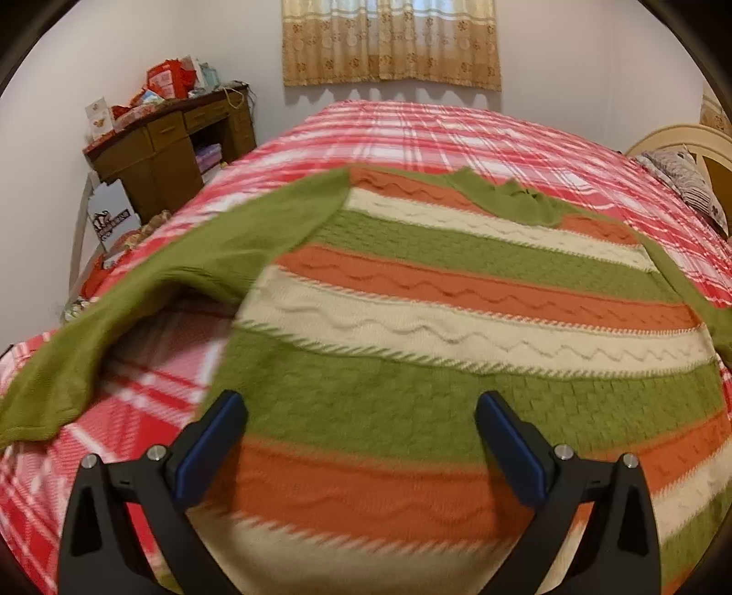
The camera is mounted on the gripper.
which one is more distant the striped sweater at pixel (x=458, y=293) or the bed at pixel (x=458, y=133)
The bed
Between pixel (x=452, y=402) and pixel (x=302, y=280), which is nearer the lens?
Pixel (x=452, y=402)
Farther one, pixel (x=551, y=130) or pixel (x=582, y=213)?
Pixel (x=551, y=130)
